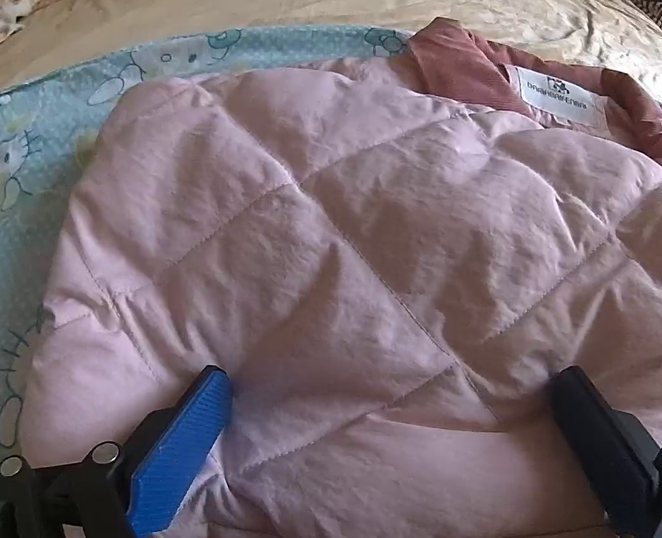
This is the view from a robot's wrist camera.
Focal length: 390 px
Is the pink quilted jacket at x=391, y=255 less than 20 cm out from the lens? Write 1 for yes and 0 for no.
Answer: 1
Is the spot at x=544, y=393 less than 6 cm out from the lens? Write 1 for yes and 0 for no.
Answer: 0
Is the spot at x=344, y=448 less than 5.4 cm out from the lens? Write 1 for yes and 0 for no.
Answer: 0
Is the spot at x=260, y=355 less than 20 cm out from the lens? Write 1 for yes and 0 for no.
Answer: 1
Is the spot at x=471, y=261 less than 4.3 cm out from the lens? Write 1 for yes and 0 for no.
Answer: 0
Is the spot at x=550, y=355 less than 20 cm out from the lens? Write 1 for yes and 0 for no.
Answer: 1
